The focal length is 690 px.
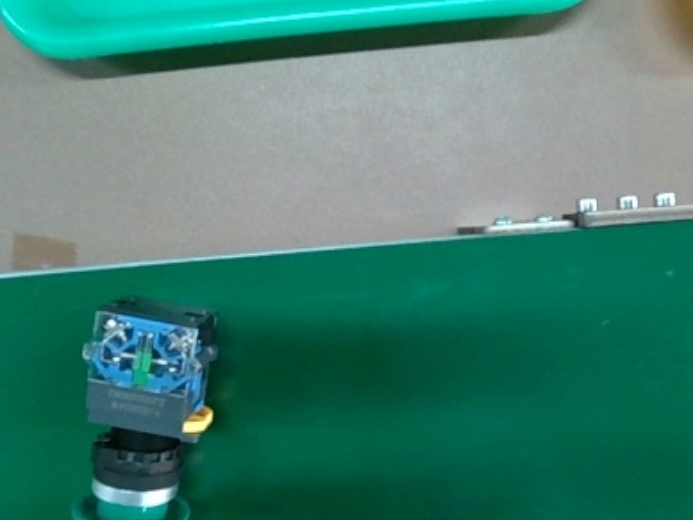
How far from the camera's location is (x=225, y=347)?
0.250m

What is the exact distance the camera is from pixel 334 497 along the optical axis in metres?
0.251

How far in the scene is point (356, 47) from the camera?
310 millimetres

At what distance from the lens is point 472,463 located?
0.247 meters

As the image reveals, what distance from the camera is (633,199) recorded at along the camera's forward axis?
298 mm

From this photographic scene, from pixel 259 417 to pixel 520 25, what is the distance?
0.199 m

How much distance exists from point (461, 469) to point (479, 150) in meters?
0.140

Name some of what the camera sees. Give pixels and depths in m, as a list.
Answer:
- green button (145,397): 0.235 m

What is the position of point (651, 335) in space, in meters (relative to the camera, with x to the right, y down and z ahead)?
(0.110, 0.027, 0.240)

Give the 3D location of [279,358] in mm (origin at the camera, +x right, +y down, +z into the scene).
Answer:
(-24, 36, 249)

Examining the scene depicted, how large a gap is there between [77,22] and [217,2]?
5.9 centimetres

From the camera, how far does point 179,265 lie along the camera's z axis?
249 millimetres

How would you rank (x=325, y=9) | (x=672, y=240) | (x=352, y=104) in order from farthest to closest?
(x=352, y=104) → (x=325, y=9) → (x=672, y=240)

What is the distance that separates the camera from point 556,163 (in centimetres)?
30.6

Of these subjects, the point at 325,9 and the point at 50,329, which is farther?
the point at 325,9

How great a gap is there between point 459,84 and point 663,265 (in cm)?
12.2

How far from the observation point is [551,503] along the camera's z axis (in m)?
0.246
